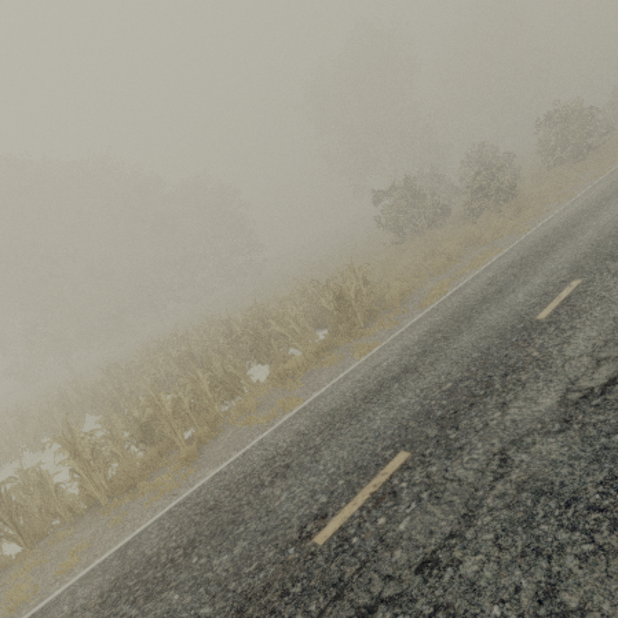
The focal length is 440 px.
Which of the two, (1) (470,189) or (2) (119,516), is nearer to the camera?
(2) (119,516)

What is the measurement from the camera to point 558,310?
27.2ft

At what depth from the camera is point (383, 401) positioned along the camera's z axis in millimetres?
7689

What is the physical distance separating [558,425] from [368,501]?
239cm

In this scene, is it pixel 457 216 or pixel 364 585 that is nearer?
pixel 364 585

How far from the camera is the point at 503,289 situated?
1076 cm

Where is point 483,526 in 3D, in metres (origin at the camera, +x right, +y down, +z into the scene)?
(1.69, 2.13, 4.23)

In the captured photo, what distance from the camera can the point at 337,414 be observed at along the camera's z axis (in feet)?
26.2

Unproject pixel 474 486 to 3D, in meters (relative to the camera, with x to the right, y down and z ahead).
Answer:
(1.79, 1.96, 4.80)

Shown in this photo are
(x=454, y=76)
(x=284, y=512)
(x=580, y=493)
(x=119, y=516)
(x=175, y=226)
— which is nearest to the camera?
(x=580, y=493)

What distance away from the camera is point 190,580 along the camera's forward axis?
16.8 feet

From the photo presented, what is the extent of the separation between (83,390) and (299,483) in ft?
58.0

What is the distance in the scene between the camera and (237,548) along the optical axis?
5.35m

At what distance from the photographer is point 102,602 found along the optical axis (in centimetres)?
543

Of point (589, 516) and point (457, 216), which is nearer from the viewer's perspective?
point (589, 516)

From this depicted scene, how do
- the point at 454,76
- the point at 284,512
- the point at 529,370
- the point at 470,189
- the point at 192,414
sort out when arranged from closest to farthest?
the point at 284,512
the point at 529,370
the point at 192,414
the point at 470,189
the point at 454,76

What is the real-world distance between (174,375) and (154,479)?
9.16 meters

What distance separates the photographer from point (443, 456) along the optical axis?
5507mm

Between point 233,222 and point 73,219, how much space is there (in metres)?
13.9

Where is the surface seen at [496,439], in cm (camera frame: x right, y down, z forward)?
(227, 162, 543)
